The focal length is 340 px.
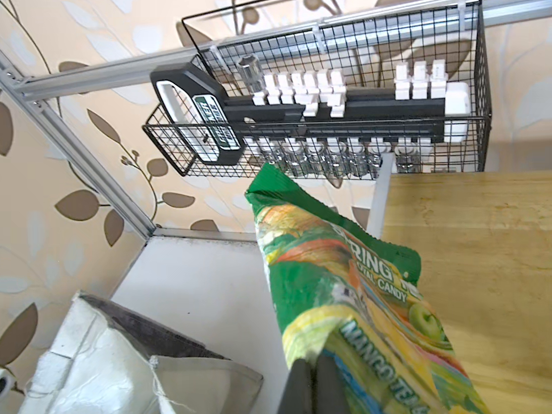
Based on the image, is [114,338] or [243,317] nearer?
[114,338]

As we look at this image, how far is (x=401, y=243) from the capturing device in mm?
270

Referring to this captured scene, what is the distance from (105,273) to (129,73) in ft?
1.769

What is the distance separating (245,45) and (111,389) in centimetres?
45.4

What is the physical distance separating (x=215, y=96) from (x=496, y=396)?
0.327 meters

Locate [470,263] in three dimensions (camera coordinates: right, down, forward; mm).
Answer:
(143, 39, 237)

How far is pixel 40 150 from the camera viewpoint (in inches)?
31.39

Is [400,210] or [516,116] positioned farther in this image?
[516,116]

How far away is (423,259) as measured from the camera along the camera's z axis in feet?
0.833

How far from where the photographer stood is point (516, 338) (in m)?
0.197

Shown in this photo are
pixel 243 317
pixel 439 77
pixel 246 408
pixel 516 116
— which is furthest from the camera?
pixel 243 317

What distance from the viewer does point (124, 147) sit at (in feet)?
2.585

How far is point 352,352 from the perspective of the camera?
89 mm

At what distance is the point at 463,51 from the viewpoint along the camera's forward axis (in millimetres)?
358

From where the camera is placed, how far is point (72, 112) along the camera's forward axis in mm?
763

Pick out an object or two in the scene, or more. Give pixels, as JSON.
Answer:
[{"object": "wire basket", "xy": [368, 45]}, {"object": "packet", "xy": [363, 309]}]

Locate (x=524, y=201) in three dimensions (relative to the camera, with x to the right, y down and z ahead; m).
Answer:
(0.197, -0.004, 0.248)
